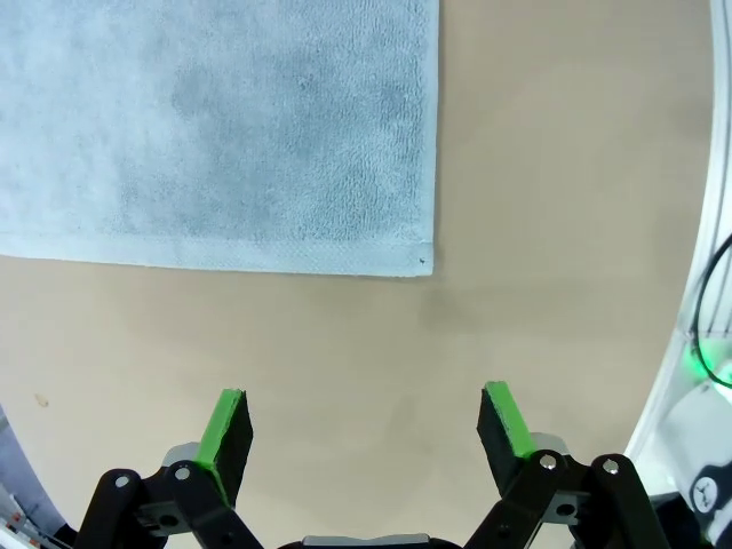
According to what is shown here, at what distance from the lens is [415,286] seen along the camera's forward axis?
213 mm

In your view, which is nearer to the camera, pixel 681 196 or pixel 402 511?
pixel 681 196

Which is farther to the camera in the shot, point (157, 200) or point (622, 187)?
point (157, 200)

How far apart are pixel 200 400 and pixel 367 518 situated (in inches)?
6.07

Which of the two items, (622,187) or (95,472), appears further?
(95,472)

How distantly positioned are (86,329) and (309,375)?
17.3 centimetres

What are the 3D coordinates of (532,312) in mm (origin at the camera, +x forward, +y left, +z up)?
(209, -90, -16)

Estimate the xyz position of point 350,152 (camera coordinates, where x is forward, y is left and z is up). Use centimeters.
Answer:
(19.2, 0.6, 6.2)

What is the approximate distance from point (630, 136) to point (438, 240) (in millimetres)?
115

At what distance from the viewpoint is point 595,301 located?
0.662ft

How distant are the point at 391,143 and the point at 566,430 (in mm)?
204

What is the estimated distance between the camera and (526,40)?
0.162 m

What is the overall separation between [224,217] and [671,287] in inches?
10.02

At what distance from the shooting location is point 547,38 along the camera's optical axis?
6.28 inches

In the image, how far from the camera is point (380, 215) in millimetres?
202

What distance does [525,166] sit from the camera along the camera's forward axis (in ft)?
0.602

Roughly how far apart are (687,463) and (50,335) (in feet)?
2.010

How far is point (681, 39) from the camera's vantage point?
0.470 feet

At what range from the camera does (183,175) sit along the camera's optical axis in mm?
207

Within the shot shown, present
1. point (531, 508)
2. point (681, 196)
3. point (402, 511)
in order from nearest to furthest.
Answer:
point (531, 508)
point (681, 196)
point (402, 511)

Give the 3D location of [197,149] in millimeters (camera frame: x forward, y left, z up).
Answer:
(201, 88, 71)

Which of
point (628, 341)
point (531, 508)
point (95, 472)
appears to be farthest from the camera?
point (95, 472)

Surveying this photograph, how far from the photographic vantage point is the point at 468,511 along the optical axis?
0.887 ft
